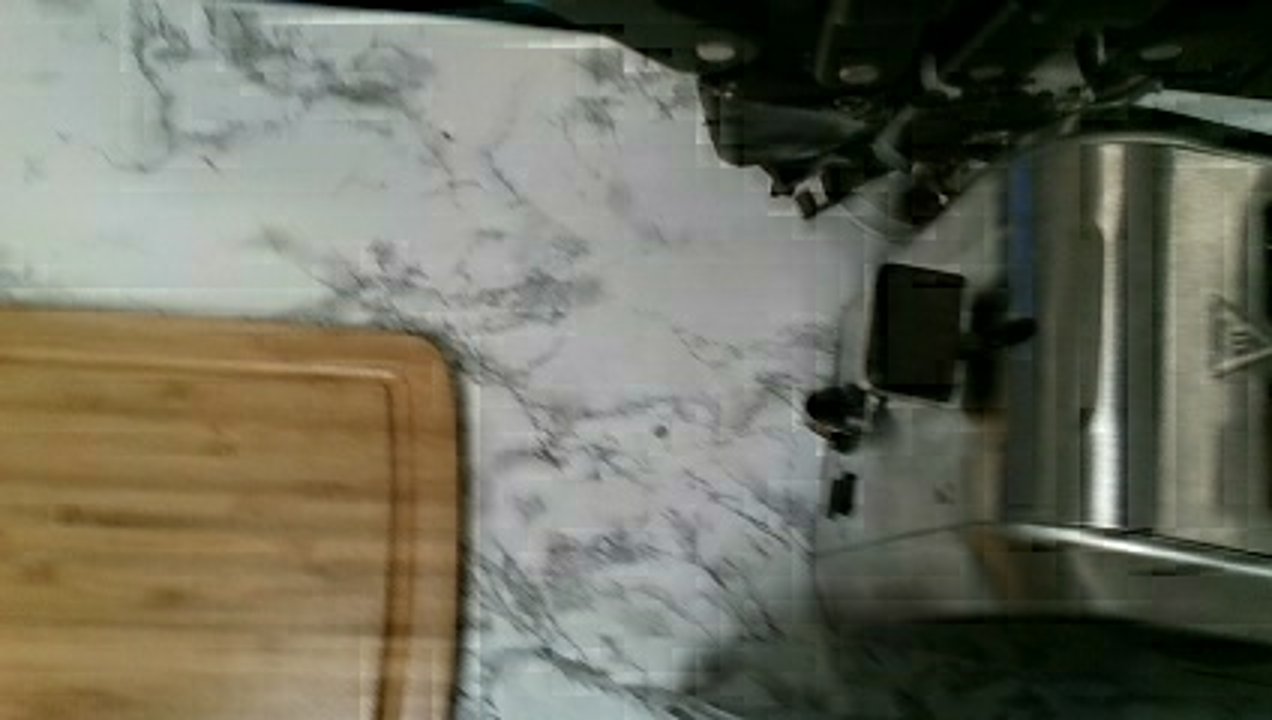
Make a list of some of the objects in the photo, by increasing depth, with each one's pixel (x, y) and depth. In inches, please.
silver metal toaster: [1051, 397], 9.6 in
wooden cutting board: [202, 520], 14.0 in

